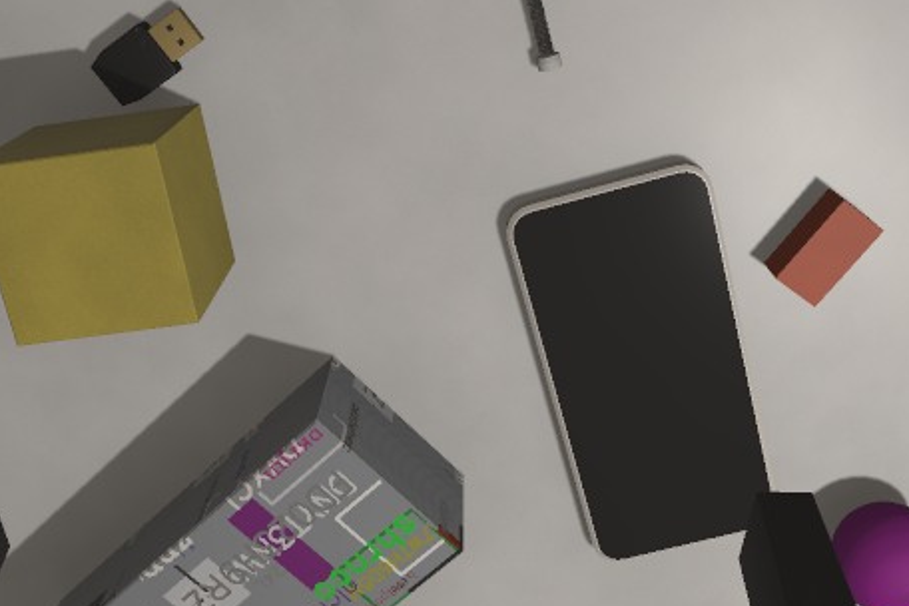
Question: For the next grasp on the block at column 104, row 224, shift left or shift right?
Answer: The block at column 104, row 224? left.

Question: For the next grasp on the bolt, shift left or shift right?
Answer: The bolt? right.

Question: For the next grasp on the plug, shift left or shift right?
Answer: The plug? left.

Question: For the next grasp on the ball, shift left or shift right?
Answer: The ball? right.

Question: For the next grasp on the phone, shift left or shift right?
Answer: The phone? right.

